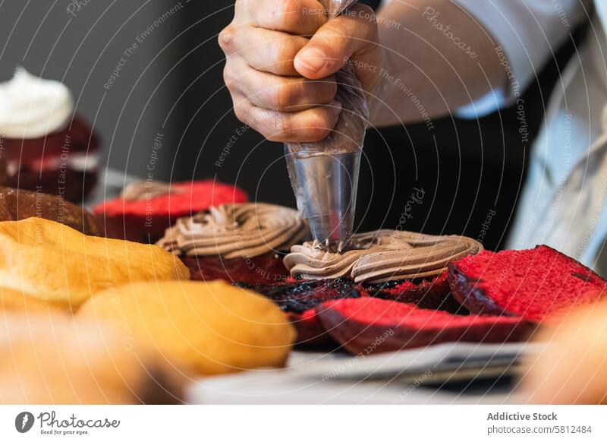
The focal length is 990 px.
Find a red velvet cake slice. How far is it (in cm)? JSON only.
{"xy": [410, 326], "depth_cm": 40.5}
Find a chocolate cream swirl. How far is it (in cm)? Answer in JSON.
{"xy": [382, 257], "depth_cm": 48.4}
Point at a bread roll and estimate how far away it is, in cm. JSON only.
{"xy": [198, 323], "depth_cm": 38.7}
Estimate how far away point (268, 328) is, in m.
0.402
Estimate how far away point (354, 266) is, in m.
0.488
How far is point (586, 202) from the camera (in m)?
0.585
